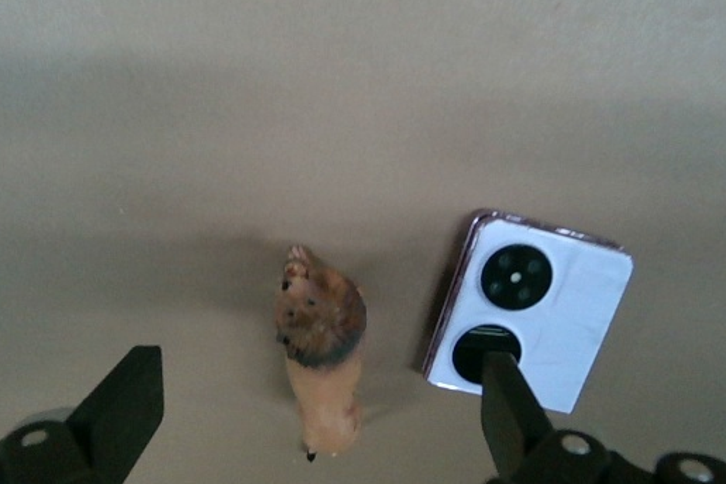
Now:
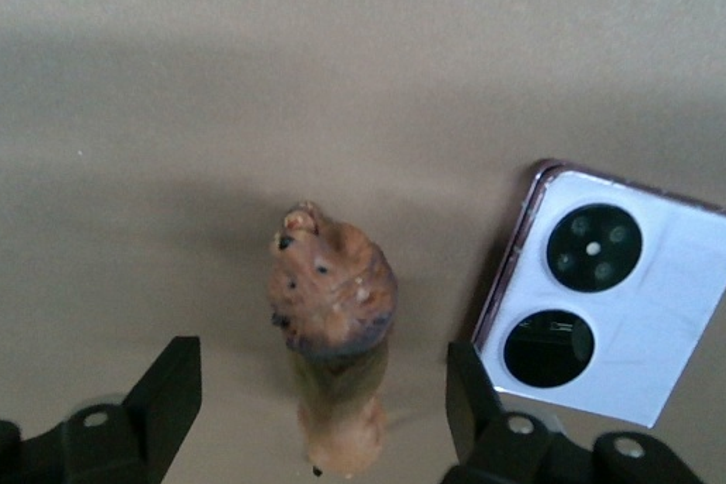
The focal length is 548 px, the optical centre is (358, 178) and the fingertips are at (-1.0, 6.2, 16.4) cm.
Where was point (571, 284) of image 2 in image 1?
[501, 304]
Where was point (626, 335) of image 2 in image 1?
[545, 342]
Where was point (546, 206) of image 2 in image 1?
[479, 246]
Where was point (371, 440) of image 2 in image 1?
[350, 427]
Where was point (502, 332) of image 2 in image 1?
[451, 341]
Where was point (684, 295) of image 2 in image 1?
[587, 311]
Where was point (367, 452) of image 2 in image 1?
[347, 435]
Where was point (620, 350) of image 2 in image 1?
[542, 354]
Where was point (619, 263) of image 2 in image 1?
[536, 288]
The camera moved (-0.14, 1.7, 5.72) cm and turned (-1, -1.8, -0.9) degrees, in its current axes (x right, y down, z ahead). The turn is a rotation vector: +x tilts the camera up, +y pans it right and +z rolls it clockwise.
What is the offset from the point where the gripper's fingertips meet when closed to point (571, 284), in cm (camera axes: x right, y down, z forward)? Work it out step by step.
Match in image 1: (501, 304)
Lens distortion: small
Corrected for the turn = (501, 304) rotated by (1, 1.8, 0.9) degrees = (517, 297)
Parallax in x = 517 - 571 = -54 px
Pixels from centre = 517 - 358 = 159 px
Depth = (focal length · move right - pixels from centre · move ahead) / parallax = (548 · (-0.14) - 159 · 5.72) / (-54) = (-76.72 - 909.48) / (-54) = -986.2 / (-54) = 18.3 cm
Right of the camera = (x - centre x) · depth / focal length = (571 - 358) · 18.3 / 548 = 7.1 cm
Down from the camera = (y - centre y) · depth / focal length = (284 - 178) · 18.3 / 548 = 3.5 cm
From the fingertips = (right, down, depth) - fingertips = (7.1, 3.5, 18.3) - (-1.0, 6.2, 16.4) = (8.1, -2.7, 1.9) cm
Between the fingers? no
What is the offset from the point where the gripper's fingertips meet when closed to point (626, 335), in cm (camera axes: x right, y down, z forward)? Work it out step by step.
Match in image 1: (545, 342)
Lens distortion: small
Corrected for the turn = (545, 342) rotated by (1, 1.8, 0.9) degrees = (561, 336)
Parallax in x = 561 - 626 = -65 px
Pixels from centre = 561 - 358 = 203 px
Depth = (focal length · move right - pixels from centre · move ahead) / parallax = (548 · (-0.14) - 203 · 5.72) / (-65) = (-76.72 - 1161.16) / (-65) = -1237.88 / (-65) = 19.0 cm
Right of the camera = (x - centre x) · depth / focal length = (626 - 358) · 19.0 / 548 = 9.3 cm
Down from the camera = (y - centre y) · depth / focal length = (335 - 178) · 19.0 / 548 = 5.4 cm
From the fingertips = (right, down, depth) - fingertips = (9.3, 5.4, 19.0) - (-1.0, 6.2, 16.4) = (10.3, -0.8, 2.6) cm
Between the fingers? no
